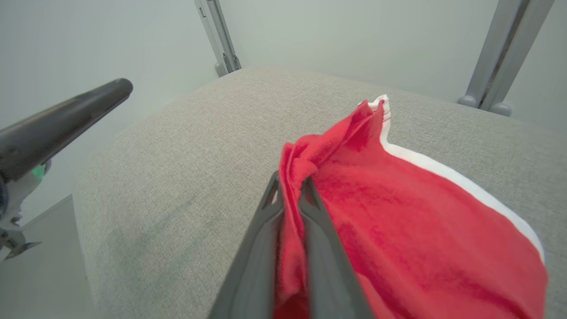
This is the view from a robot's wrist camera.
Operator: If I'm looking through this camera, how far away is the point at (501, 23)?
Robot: approx. 40.3 cm
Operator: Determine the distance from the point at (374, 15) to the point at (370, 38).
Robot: approx. 5.6 cm
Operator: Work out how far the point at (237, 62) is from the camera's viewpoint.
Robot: approx. 107.3 cm
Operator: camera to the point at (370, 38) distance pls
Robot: approx. 59.5 cm
